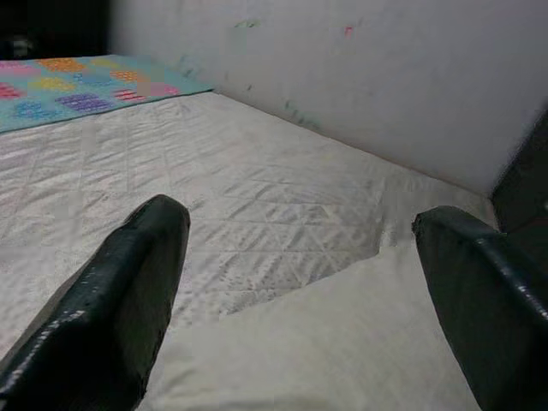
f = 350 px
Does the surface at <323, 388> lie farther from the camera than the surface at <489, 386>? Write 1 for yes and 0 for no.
1

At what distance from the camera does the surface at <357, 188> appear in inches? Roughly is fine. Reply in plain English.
I'd say 40 inches.

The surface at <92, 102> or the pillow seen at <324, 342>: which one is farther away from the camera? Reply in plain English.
The surface at <92, 102> is the more distant one.

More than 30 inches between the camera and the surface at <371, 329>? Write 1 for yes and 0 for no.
0

